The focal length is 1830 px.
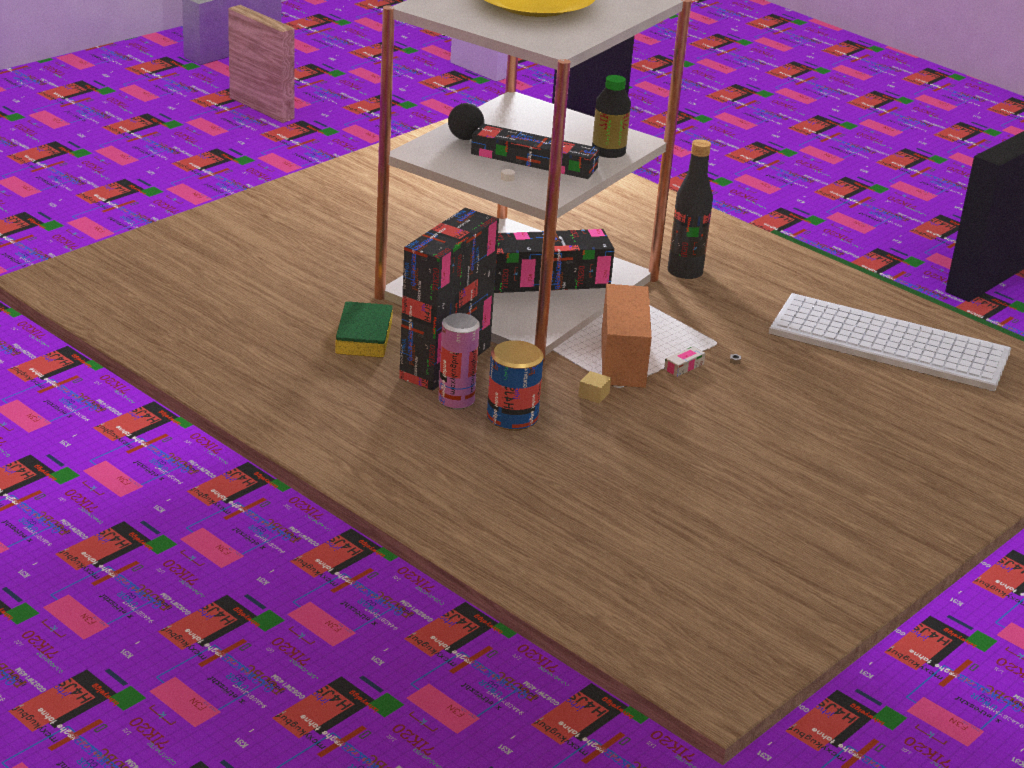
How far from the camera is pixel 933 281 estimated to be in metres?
4.828

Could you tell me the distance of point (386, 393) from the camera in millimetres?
2663

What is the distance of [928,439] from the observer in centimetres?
265.1

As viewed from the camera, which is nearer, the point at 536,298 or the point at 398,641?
the point at 536,298

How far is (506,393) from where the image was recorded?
8.416 ft

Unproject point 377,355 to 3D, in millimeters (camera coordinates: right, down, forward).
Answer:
(-202, -43, 2745)

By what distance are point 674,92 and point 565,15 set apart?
0.253 m

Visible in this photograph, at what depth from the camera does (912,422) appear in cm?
268.9

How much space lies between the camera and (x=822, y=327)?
288.3 centimetres

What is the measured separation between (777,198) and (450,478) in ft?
9.584

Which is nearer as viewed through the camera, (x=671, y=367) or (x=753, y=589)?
(x=753, y=589)

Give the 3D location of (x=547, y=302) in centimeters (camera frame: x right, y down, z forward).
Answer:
(5.3, -12.1, 271.2)

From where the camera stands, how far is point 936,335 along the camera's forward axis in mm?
2885

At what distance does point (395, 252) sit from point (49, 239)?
1.944 metres

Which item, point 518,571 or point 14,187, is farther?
point 14,187

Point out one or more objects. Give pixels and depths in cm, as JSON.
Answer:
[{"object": "block", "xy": [594, 387], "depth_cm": 266.7}, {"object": "can", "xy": [458, 361], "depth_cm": 259.1}]

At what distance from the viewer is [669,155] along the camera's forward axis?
2897mm

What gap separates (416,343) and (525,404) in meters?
0.196
